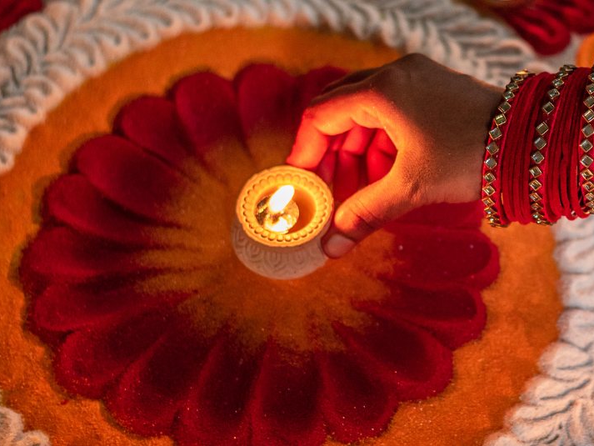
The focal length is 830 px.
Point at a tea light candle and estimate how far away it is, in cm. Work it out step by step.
Location: (282, 222)
Opposite edges: (269, 277), (294, 167)
Span in the image = sqrt((294 - 269)^2 + (277 - 167)^2) = 113 px
Physical span ≈ 4.8 cm
Distance from the camera = focal length * physical span / span in the image = 830 * 4.8 / 113 = 35.3 cm
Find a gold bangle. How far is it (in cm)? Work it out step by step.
Location: (541, 145)
Opposite edges: (534, 222), (562, 66)
Span in the image = sqrt((562 - 534)^2 + (222 - 66)^2) = 158 px
Physical span ≈ 6.1 cm
Distance from the camera = focal length * physical span / span in the image = 830 * 6.1 / 158 = 32.0 cm
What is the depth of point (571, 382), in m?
0.371
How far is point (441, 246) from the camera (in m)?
0.385
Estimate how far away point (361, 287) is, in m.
0.379
